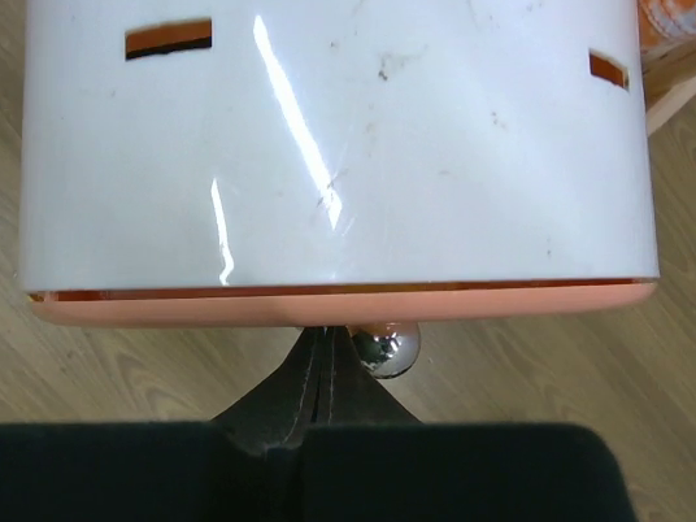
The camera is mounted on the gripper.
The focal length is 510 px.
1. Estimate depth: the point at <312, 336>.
0.131 meters
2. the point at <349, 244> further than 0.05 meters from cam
Yes
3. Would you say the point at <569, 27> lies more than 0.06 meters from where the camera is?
Yes
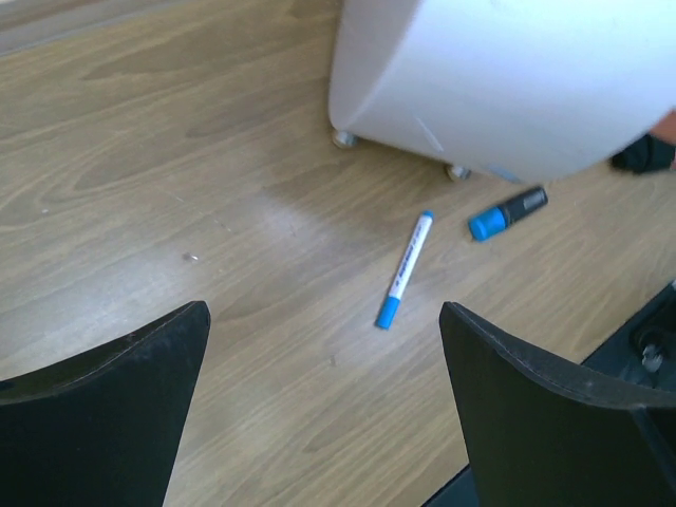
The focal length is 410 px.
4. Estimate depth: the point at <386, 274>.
0.395 meters
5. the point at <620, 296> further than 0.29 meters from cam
Yes
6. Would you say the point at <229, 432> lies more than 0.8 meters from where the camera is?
No
